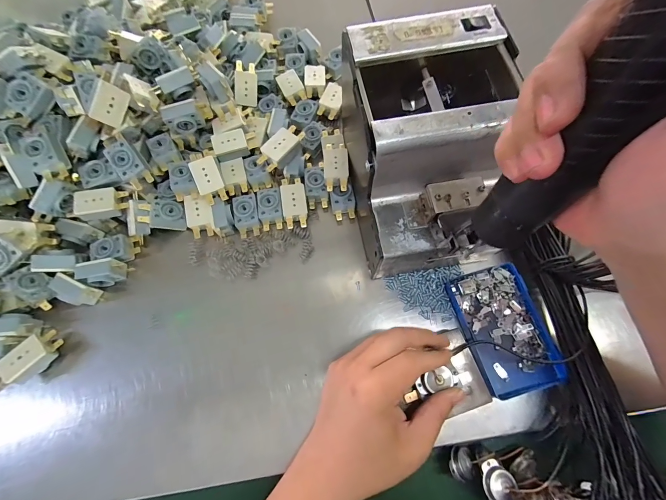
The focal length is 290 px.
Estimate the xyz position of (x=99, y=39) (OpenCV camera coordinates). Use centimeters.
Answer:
(-27.9, -25.1, 35.1)

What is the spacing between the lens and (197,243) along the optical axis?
330 millimetres

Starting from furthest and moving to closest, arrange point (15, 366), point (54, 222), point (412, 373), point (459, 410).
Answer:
point (54, 222) → point (15, 366) → point (459, 410) → point (412, 373)

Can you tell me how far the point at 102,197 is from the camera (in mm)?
309

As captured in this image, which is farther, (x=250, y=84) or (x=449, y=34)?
(x=250, y=84)

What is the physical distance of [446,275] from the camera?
0.31m

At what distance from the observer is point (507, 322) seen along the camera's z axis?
0.29 meters

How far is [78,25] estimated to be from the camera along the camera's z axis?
1.266ft

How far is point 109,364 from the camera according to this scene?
29.3 cm

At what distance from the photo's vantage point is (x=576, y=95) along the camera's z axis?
106mm

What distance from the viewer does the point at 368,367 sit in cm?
22.1

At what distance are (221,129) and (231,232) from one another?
0.409 feet

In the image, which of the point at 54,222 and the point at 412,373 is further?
the point at 54,222

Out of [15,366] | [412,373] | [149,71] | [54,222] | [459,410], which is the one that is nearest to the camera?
[412,373]

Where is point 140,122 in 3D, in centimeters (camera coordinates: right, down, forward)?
(-21.1, -14.0, 32.3)

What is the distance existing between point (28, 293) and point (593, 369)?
0.53 metres

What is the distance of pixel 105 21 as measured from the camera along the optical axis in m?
0.35

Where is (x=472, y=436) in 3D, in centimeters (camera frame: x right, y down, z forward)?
(12.3, 16.4, 26.0)

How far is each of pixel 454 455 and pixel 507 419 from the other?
5.7cm

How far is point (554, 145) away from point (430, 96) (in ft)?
0.45

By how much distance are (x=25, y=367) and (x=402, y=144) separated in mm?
390

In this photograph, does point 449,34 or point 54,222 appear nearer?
point 449,34

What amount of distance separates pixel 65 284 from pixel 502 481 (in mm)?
444
